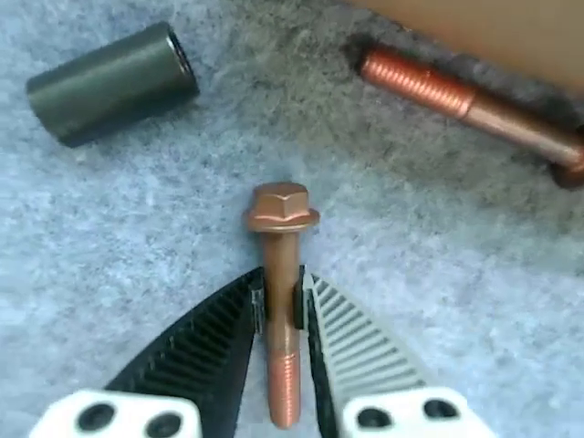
Judging from the image, how far is the loose sleeve located at 114,82 from the copper bolt located at 280,220? Answer in mm.
~48 mm.
Judging from the image, how far is point 218,201 from point 92,73? Answer in mm.
~42 mm.
Judging from the image, how far is point 577,140 from point 104,274? Answer in mm.
~130 mm.
Judging from the image, how far is point 252,78 from point 313,46? Answer in mm.
~17 mm.
Give the depth of the copper bolt located at 280,220 relative to the camera. Answer in mm.
~101 mm.
what is distance of the loose sleeve located at 114,82 to the camera
Answer in mm.
~89 mm.
Estimate how far from the lens point 252,78 is. Answer in mm.
~105 mm.
Which one is closer to the lens, point 104,274 or point 92,73, in this image?
Point 92,73.
